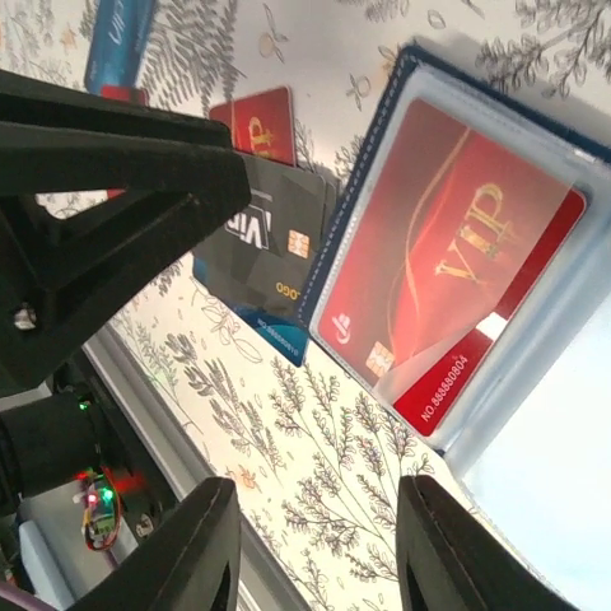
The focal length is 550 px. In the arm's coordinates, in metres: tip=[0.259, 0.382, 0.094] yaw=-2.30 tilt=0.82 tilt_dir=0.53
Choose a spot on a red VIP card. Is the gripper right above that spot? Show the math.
Red VIP card: at (471, 215)
Where the gripper would land: (519, 397)
Error right in the picture ≈ -0.015 m
Error up in the picture ≈ 0.045 m
Picture right, in the arm's axes = (cos(yaw), sin(yaw)) = (cos(-2.30), sin(-2.30)) = (-0.666, -0.746)
Picture up, in the arm's axes = (-sin(yaw), cos(yaw)) = (0.746, -0.666)
Move = error right × picture right + error up × picture up = -0.015 × (-0.666, -0.746) + 0.045 × (0.746, -0.666) = (0.044, -0.019) m
Goal = tip + move = (0.259, 0.382) + (0.044, -0.019) = (0.303, 0.363) m
Length of the move = √(0.044² + (-0.019)²) = 0.048 m
Lined up (within 0.02 m)? 0.048 ≥ 0.02, so no
